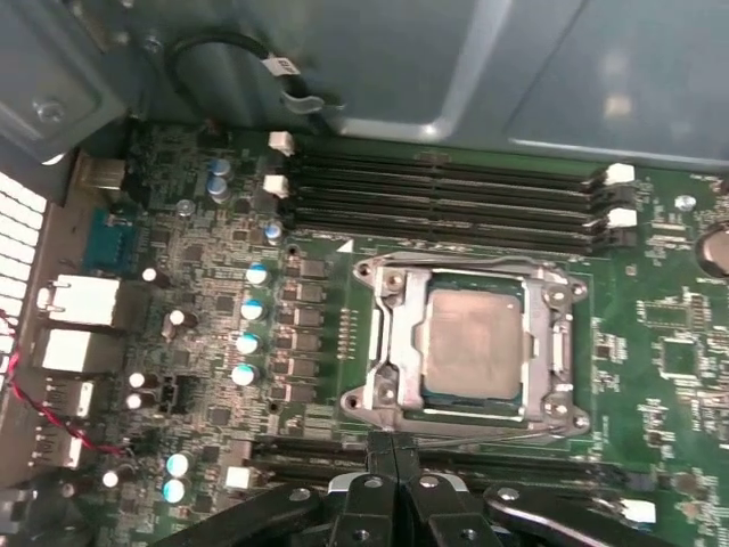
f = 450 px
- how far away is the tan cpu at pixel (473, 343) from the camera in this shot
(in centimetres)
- 18.4 centimetres.
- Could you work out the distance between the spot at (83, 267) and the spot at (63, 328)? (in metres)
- 0.030 metres.
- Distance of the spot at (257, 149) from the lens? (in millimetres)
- 208 millimetres.
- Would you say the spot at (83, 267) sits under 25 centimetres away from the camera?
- Yes.
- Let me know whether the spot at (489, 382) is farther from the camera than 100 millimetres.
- Yes.
